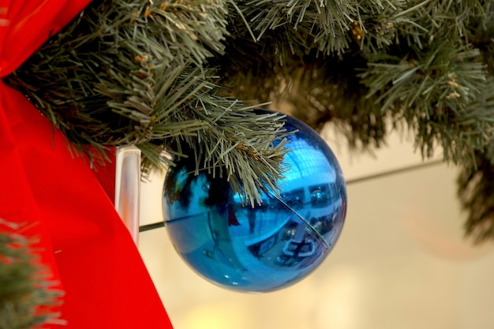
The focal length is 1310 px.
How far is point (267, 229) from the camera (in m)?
0.965
